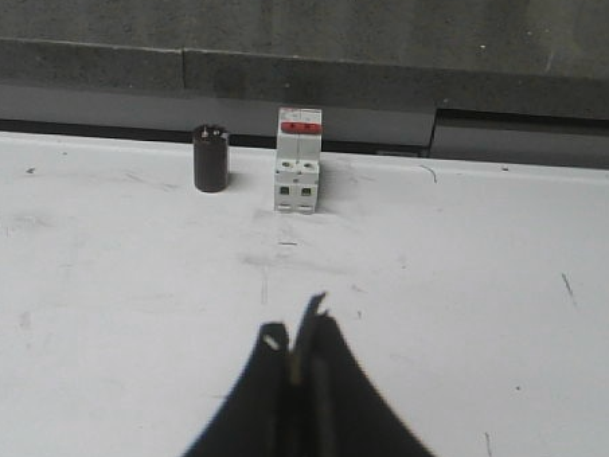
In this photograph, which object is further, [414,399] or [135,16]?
[135,16]

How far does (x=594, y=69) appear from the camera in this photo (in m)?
0.567

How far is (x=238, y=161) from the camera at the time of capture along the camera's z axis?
0.598 metres

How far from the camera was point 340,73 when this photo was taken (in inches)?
22.03

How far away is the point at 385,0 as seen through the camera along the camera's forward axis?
0.671m

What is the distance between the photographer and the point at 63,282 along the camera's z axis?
469 mm

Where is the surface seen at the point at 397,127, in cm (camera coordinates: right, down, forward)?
(8.5, -9.4, 60.7)

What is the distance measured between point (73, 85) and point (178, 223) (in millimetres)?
172

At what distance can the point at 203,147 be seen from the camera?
1.753ft

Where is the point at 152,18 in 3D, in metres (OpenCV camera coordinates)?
(-0.140, -0.194, 0.600)

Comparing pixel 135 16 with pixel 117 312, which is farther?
pixel 135 16

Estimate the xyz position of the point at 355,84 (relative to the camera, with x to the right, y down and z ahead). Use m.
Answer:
(0.044, -0.125, 0.566)

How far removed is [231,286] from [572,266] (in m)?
0.260

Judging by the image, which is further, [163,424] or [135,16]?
[135,16]

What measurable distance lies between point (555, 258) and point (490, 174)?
11.5 cm

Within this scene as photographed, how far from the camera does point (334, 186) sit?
57.8 cm

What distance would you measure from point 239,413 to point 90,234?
0.455m

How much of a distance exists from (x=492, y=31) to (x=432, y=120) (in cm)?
10.7

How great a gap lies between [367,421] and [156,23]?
57.0 centimetres

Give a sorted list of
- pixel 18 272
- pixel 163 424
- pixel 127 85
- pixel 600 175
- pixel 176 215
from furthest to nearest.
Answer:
pixel 600 175 → pixel 127 85 → pixel 176 215 → pixel 18 272 → pixel 163 424

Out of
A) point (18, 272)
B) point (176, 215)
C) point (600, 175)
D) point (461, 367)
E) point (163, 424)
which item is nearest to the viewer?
point (163, 424)

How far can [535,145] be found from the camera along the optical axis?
0.616 meters

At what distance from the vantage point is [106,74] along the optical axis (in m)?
0.566
